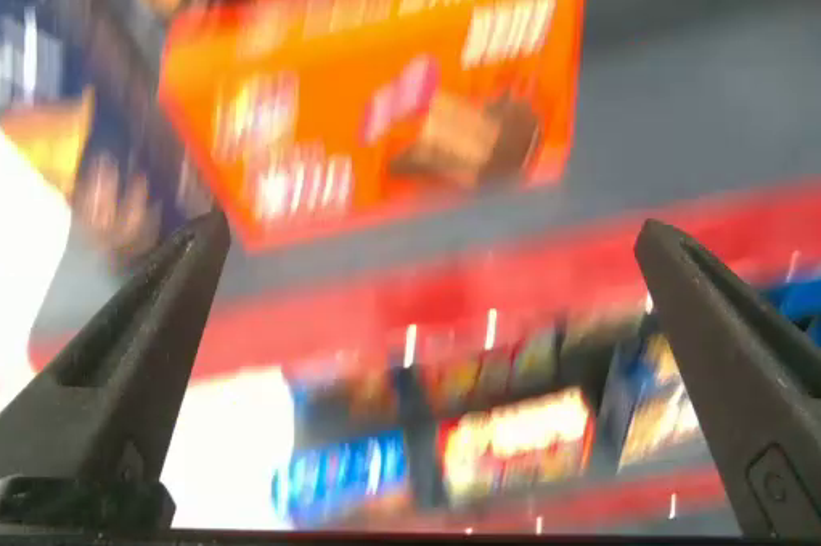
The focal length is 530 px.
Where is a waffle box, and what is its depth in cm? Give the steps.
Position in the image: (384, 105)
Endpoints: (186, 136), (577, 45)
Apparent size = sqrt((577 - 186)^2 + (136 - 45)^2) = 401 px
Real size: about 17.0 cm
Depth = focal length * real size / apparent size = 530 * 17.0 / 401 = 22.5 cm
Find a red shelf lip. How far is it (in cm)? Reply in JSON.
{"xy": [328, 328], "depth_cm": 25.6}
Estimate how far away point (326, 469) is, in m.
0.517
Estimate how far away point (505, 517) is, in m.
0.535
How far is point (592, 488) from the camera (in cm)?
53.0
